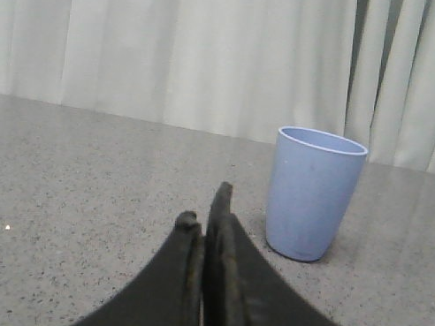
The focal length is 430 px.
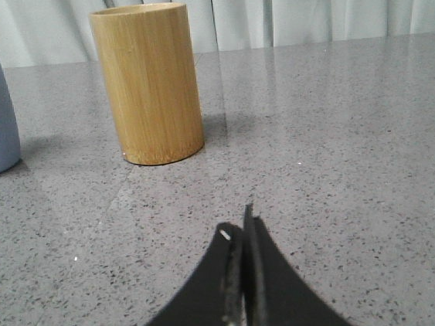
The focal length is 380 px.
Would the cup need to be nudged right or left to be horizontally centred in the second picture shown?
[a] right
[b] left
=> [a] right
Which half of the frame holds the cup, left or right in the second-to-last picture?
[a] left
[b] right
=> [b] right
